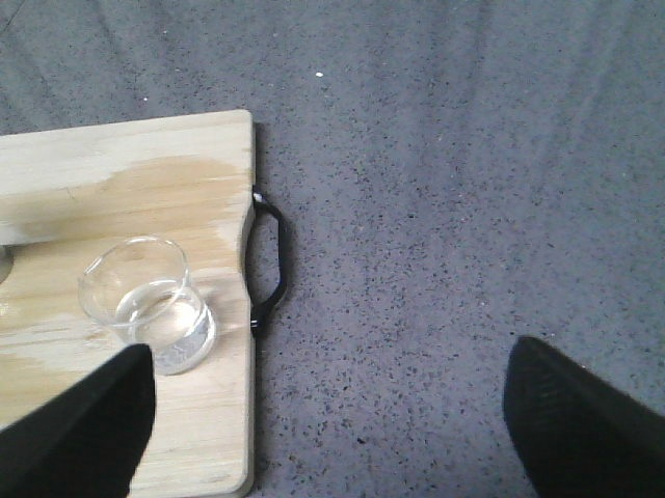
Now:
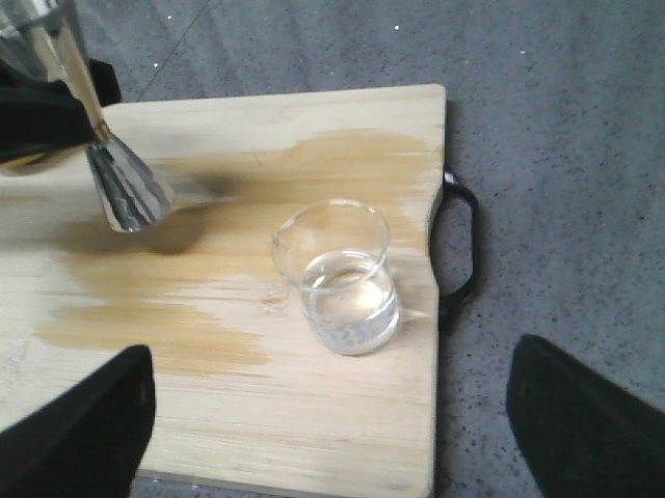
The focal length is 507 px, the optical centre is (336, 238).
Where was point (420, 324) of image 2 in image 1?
[235, 334]
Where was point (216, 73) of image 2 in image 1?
[22, 104]
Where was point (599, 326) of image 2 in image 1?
[380, 311]
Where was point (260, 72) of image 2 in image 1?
[70, 100]
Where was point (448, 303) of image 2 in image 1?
[260, 311]
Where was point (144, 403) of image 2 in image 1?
on the gripper
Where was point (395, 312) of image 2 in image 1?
[210, 328]
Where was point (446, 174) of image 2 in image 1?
[255, 194]
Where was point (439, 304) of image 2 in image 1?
[250, 314]
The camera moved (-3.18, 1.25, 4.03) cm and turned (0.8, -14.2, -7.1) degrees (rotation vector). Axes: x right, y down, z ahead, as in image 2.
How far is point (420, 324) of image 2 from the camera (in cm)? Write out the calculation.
In image 1: (235, 334)
Lens distortion: small
Without the rotation = (235, 334) rotated by (-0.8, 14.2, 7.1) degrees = (350, 334)
Parallax in x = 350 - 420 = -70 px
Pixels from centre = 350 - 336 = 14 px
Depth = (focal length · move right - pixels from centre · move ahead) / parallax = (507 · (-3.18) - 14 · 4.03) / (-70) = (-1612.26 - 56.42) / (-70) = -1668.68 / (-70) = 23.8 cm
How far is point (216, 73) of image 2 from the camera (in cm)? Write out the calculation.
In image 1: (22, 104)
Lens distortion: small
Without the rotation = (22, 104) rotated by (-0.8, 14.2, 7.1) degrees = (192, 99)
Parallax in y = 99 - 73 = 26 px
Pixels from centre = 99 - 238 = -139 px
Depth = (focal length · move down - pixels from centre · move ahead) / parallax = (507 · 1.25 - (-139) · 4.03) / 26 = (633.75 - (-560.17)) / 26 = 1193.92 / 26 = 45.9 cm
